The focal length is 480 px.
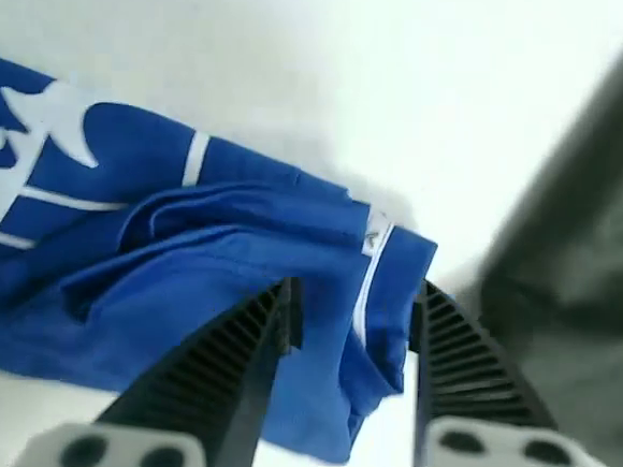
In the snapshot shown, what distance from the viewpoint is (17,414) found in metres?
0.20

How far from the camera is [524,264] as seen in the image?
0.18 meters

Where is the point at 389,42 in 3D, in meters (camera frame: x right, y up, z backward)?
(0.027, 0.067, -0.169)

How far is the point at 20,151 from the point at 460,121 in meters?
0.15

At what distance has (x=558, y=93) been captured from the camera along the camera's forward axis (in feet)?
0.58

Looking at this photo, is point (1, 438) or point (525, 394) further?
point (1, 438)

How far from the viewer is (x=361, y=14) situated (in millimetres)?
167

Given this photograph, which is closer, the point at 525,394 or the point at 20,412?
the point at 525,394

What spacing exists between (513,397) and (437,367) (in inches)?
0.58

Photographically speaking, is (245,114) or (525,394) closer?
(525,394)

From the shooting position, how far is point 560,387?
174 millimetres

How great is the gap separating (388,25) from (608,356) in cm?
14.0

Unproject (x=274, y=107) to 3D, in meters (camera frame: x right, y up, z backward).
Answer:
(-0.013, 0.045, -0.173)

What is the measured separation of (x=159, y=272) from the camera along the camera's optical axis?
0.17 meters

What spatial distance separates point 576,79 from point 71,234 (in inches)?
7.46

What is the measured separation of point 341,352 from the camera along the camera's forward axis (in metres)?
0.17

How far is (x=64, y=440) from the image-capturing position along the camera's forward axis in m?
0.07

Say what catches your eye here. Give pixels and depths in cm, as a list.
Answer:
- green shirt [577,289]: 17.1 cm
